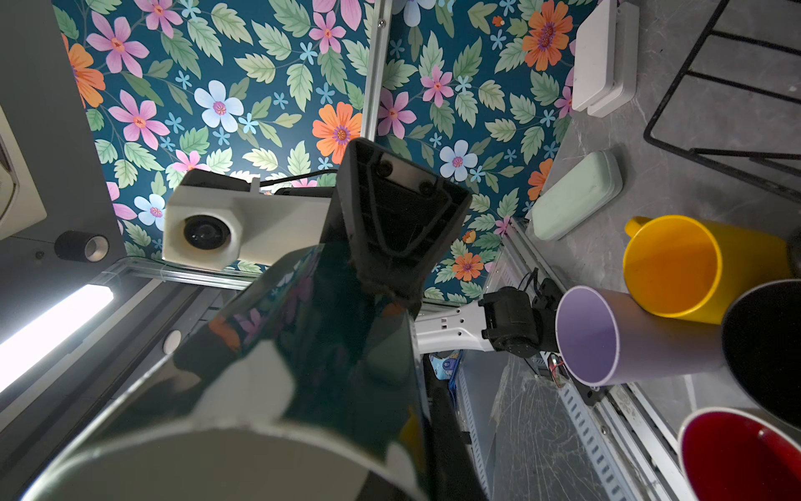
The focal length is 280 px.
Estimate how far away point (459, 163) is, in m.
0.651
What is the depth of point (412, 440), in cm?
6.2
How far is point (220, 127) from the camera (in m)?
0.581
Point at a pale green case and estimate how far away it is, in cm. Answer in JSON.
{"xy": [590, 185], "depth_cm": 41.0}
